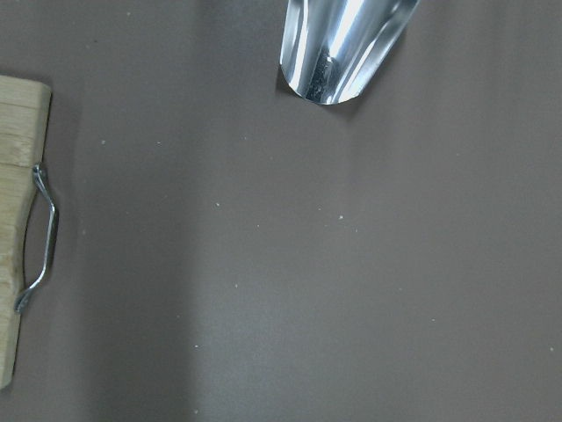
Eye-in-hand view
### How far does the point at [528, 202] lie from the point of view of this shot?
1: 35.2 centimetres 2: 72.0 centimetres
1

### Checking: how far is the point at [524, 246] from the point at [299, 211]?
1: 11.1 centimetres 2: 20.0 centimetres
2

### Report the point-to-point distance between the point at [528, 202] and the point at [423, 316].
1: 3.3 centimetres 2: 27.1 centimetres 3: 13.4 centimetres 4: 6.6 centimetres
3

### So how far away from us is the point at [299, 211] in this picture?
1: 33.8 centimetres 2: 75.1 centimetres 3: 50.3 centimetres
1

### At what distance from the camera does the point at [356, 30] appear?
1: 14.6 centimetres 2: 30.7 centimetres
2

